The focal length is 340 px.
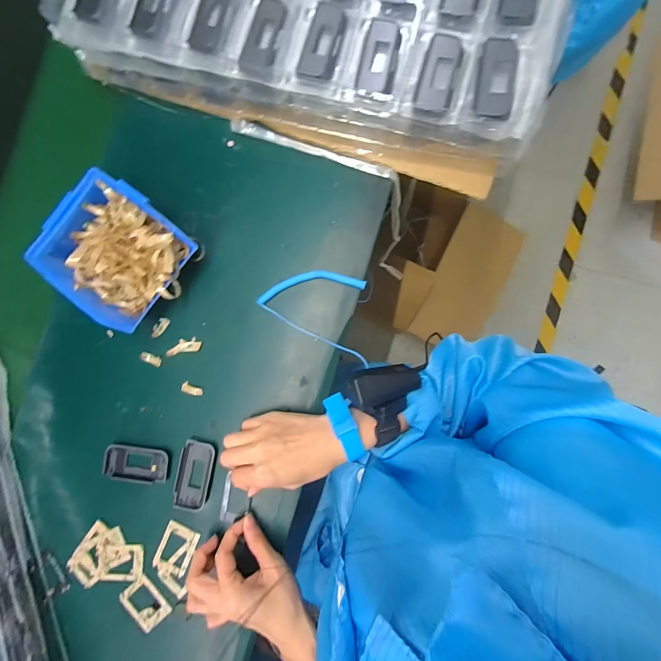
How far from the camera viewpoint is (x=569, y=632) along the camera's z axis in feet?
0.470

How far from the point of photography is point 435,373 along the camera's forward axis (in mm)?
346

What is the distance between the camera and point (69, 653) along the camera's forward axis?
15.38 inches

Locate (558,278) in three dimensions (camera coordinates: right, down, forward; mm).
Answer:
(707, -161, 1048)

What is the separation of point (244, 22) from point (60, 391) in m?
0.483

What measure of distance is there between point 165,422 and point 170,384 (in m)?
0.046

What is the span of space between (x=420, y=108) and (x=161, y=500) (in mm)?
511

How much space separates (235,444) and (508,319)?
1.027 metres

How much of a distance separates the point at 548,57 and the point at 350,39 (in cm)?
19.7

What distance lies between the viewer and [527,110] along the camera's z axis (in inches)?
12.95

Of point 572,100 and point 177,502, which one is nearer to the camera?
point 177,502

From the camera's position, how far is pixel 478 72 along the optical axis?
1.085 ft

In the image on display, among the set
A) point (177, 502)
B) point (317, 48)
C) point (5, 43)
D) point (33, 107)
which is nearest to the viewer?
point (317, 48)

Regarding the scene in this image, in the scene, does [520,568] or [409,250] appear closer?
[520,568]

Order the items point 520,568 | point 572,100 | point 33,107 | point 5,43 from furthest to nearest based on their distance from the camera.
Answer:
point 572,100
point 5,43
point 33,107
point 520,568

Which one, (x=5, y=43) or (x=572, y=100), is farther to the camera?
(x=572, y=100)

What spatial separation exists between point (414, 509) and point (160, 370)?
315mm

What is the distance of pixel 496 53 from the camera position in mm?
328

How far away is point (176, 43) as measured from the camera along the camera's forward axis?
0.353 meters

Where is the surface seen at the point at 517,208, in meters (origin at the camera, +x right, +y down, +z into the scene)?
(0.611, -0.397, 1.104)

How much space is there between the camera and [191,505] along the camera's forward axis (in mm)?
387

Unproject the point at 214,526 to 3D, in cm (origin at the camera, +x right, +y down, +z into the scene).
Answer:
(-13.3, 22.4, 38.7)

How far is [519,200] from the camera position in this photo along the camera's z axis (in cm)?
110.4
